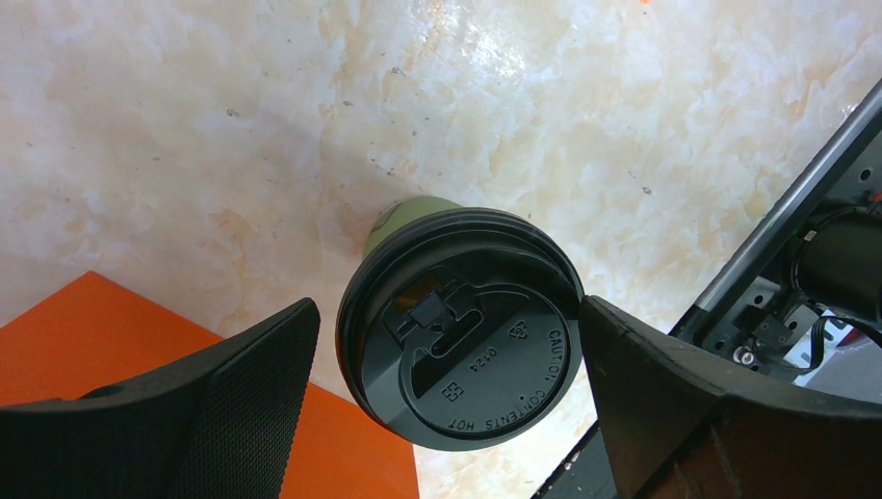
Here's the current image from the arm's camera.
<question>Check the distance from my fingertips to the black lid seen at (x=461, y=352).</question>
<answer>I'd put it at 1.6 centimetres.</answer>
